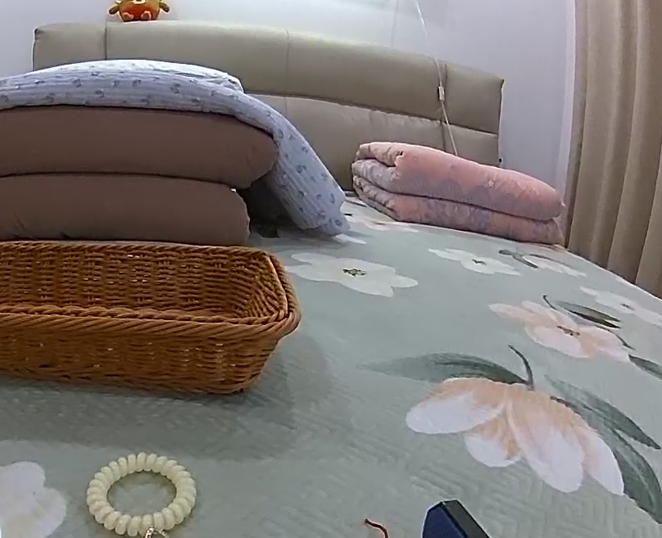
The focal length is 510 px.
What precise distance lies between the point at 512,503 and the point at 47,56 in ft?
6.309

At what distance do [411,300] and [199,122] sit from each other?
42.3 cm

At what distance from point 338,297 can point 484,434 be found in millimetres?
285

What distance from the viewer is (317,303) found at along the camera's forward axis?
548mm

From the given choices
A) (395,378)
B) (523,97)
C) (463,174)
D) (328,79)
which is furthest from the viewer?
(523,97)

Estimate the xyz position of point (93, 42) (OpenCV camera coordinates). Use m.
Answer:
(-0.791, -0.863, 1.555)

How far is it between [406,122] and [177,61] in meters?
0.881

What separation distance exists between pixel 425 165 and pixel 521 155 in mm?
1128

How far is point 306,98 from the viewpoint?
1807mm

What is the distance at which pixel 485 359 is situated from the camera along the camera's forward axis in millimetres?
462

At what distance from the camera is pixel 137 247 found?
1.406 ft

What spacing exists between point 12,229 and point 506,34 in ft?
7.340

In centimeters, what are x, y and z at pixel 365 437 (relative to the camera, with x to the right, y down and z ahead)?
(2.4, 10.2, 29.9)

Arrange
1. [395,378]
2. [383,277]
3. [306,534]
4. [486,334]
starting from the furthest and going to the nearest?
[383,277] > [486,334] > [395,378] > [306,534]

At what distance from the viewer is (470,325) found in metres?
0.555

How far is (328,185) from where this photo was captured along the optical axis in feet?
2.849

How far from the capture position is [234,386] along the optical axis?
31.7cm

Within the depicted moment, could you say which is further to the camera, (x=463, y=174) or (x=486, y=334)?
(x=463, y=174)

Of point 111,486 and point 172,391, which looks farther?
point 172,391

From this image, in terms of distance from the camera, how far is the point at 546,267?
3.670 feet

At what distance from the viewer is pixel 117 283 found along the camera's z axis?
0.420 m

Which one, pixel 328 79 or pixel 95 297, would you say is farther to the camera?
pixel 328 79

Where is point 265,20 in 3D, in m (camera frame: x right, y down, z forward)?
(-0.206, -1.016, 1.861)
